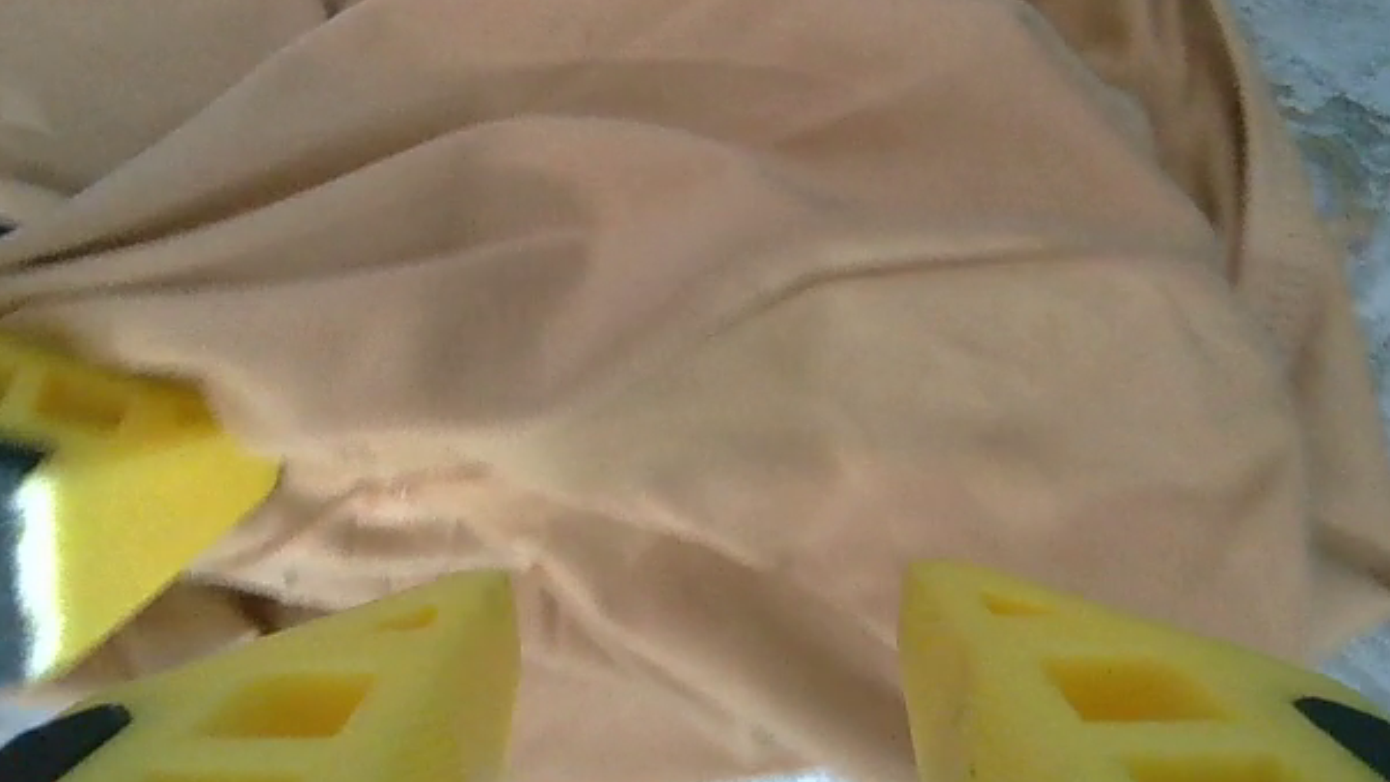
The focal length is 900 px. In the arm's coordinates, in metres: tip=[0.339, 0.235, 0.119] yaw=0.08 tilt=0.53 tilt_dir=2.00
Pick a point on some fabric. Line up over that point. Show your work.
Fabric: pixel (764, 245)
Going straight down, the gripper lands at: (767, 516)
Offset right in the picture ≈ 0.004 m
Offset up in the picture ≈ 0.040 m
Picture right, in the arm's axes = (cos(yaw), sin(yaw)) = (cos(0.08), sin(0.08)) = (0.997, 0.080)
Picture up, in the arm's axes = (-sin(yaw), cos(yaw)) = (-0.080, 0.997)
Move = offset right × picture right + offset up × picture up = 0.004 × (0.997, 0.080) + 0.040 × (-0.080, 0.997) = (0.001, 0.040) m
Target = tip + move = (0.339, 0.235) + (0.001, 0.040) = (0.340, 0.275) m
Distance to move = √(0.001² + 0.040²) = 0.040 m
Already lined up (within 0.02 m)? 0.040 ≥ 0.02, so no
